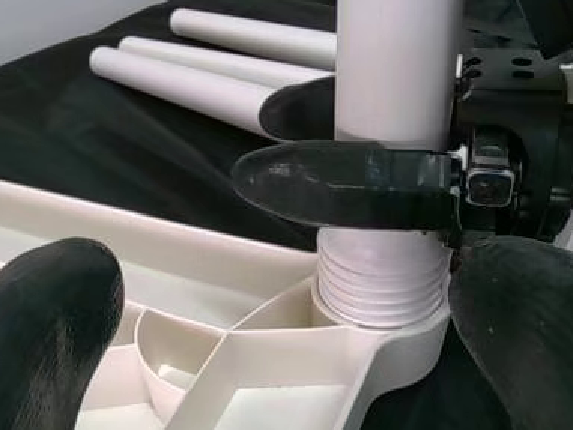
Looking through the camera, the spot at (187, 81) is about 43.1 cm away.
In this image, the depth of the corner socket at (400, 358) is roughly 23.5 cm.
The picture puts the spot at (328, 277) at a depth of 23.5 cm.
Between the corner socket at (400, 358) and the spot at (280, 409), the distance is 5.0 cm.
